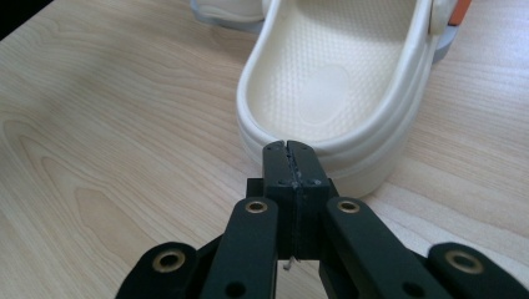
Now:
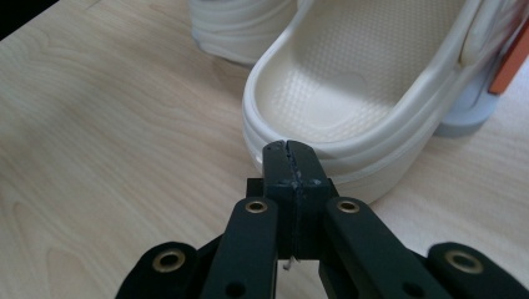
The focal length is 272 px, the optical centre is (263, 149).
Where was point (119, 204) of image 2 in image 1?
[134, 148]
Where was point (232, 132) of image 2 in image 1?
[231, 82]
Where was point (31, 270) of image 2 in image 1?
[63, 205]
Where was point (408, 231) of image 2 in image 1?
hidden
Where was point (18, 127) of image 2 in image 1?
[38, 99]
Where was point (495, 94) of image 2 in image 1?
[455, 25]
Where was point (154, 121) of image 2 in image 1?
[161, 81]
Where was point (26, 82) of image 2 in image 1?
[42, 62]
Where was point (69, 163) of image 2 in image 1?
[87, 122]
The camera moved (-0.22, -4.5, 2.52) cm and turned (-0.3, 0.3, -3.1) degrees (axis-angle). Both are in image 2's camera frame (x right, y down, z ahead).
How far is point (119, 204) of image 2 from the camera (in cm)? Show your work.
Match in image 1: (134, 148)
Lens distortion: small
Without the rotation = (134, 148) rotated by (0.3, -0.3, 3.1) degrees = (133, 140)
Parallax in y = 140 − 204 = -64 px
Pixels from centre = 140 − 149 = -9 px
Depth = (focal length × move down − pixels from centre × move ahead) / parallax = (272 × (-4.5) − (-9) × 2.52) / (-64) = (-1224 − (-22.68)) / (-64) = -1201.32 / (-64) = 18.8 cm
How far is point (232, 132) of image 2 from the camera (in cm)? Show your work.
Match in image 1: (231, 82)
Lens distortion: small
Without the rotation = (231, 82) rotated by (0.3, -0.3, 3.1) degrees = (233, 79)
Parallax in y = 79 − 132 = -53 px
Pixels from centre = 79 − 149 = -70 px
Depth = (focal length × move down − pixels from centre × move ahead) / parallax = (272 × (-4.5) − (-70) × 2.52) / (-53) = (-1224 − (-176.4)) / (-53) = -1047.6 / (-53) = 19.8 cm
